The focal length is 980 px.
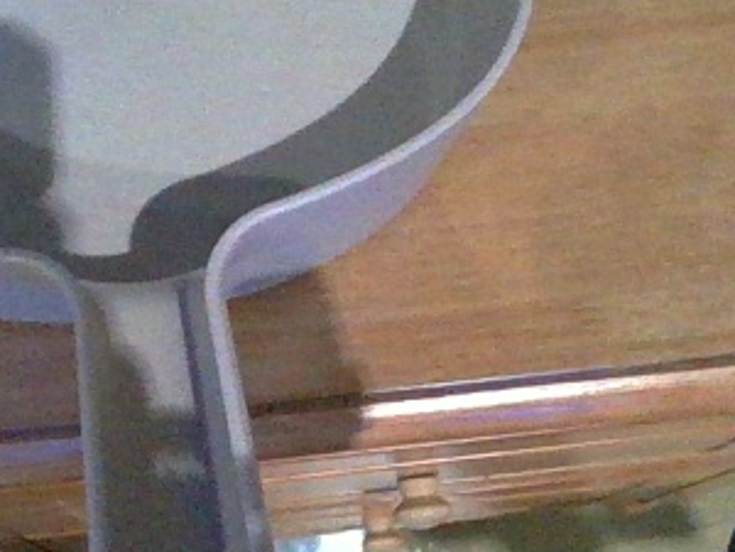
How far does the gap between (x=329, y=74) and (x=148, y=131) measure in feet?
0.186

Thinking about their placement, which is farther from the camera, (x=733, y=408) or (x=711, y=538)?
(x=711, y=538)

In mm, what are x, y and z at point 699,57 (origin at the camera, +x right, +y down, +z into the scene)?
(100, -66, 313)

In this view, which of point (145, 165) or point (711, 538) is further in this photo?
point (711, 538)

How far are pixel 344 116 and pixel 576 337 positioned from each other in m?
0.091

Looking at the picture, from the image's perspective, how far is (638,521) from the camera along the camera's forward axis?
74.5cm

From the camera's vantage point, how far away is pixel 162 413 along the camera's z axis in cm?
17.7

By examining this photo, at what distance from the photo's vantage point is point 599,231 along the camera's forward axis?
0.940ft

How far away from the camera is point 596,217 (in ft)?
0.945

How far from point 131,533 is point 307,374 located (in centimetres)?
10.6

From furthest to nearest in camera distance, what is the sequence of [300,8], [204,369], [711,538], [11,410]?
[711,538] > [300,8] > [11,410] > [204,369]

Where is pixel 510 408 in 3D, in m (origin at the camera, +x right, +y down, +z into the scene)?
(0.038, 0.036, 0.265)

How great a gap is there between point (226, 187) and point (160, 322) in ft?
0.324

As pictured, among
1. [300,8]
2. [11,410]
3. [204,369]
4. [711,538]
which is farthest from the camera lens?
[711,538]

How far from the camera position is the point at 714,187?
296mm

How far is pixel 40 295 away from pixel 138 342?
46 mm

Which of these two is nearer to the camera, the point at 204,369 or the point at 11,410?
the point at 204,369

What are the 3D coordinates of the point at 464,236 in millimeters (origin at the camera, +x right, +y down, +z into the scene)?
(27, -11, 281)

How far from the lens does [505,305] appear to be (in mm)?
274

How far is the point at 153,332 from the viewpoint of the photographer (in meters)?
0.186

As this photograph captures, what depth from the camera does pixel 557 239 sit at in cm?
28.4

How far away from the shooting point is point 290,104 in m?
0.291
